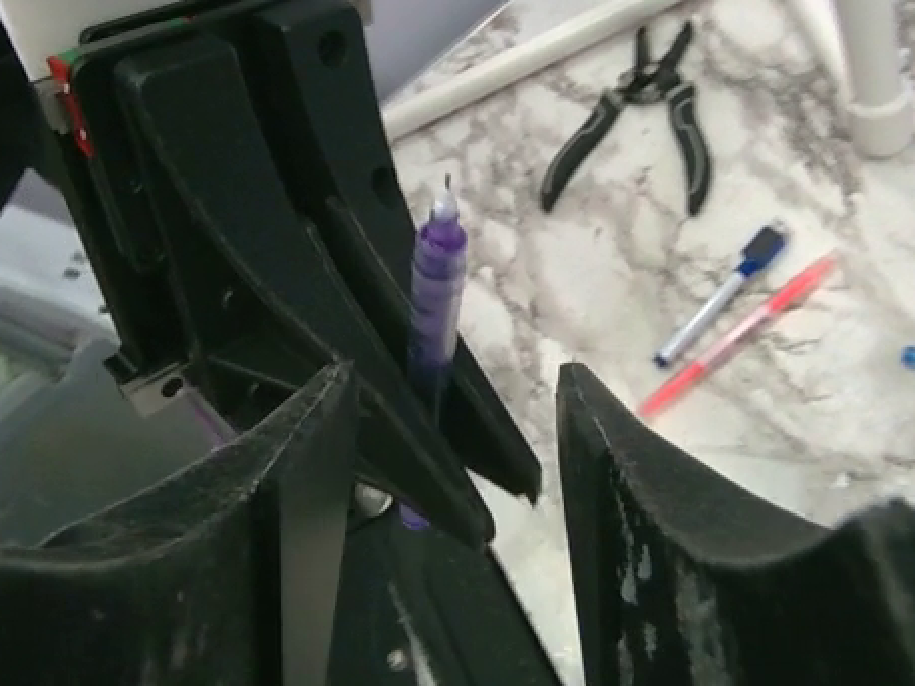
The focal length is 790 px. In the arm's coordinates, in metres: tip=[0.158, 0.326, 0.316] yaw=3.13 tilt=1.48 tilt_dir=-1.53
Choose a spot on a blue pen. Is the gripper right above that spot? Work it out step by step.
Blue pen: at (767, 243)
Spot straight below the gripper: (768, 634)
Error right in the image ≈ 0.044 m
Error up in the image ≈ 0.203 m
Image right, in the arm's axes = (cos(yaw), sin(yaw)) = (cos(3.13), sin(3.13)) = (-1.000, 0.012)
Image up, in the arm's axes = (-sin(yaw), cos(yaw)) = (-0.012, -1.000)
Move = error right × image right + error up × image up = 0.044 × (-1.000, 0.012) + 0.203 × (-0.012, -1.000) = (-0.046, -0.202) m
Goal = tip + move = (0.158, 0.326) + (-0.046, -0.202) = (0.112, 0.124) m
Length of the move = √((-0.046)² + (-0.202)²) = 0.207 m
Lined up (within 0.02 m)? 0.207 ≥ 0.02, so no
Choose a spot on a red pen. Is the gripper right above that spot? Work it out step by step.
Red pen: at (801, 283)
Spot straight below the gripper: (768, 634)
Error right in the image ≈ 0.056 m
Error up in the image ≈ 0.177 m
Image right, in the arm's axes = (cos(yaw), sin(yaw)) = (cos(3.13), sin(3.13)) = (-1.000, 0.012)
Image up, in the arm's axes = (-sin(yaw), cos(yaw)) = (-0.012, -1.000)
Move = error right × image right + error up × image up = 0.056 × (-1.000, 0.012) + 0.177 × (-0.012, -1.000) = (-0.058, -0.176) m
Goal = tip + move = (0.158, 0.326) + (-0.058, -0.176) = (0.100, 0.150) m
Length of the move = √((-0.058)² + (-0.176)²) = 0.185 m
Lined up (within 0.02 m)? 0.185 ≥ 0.02, so no
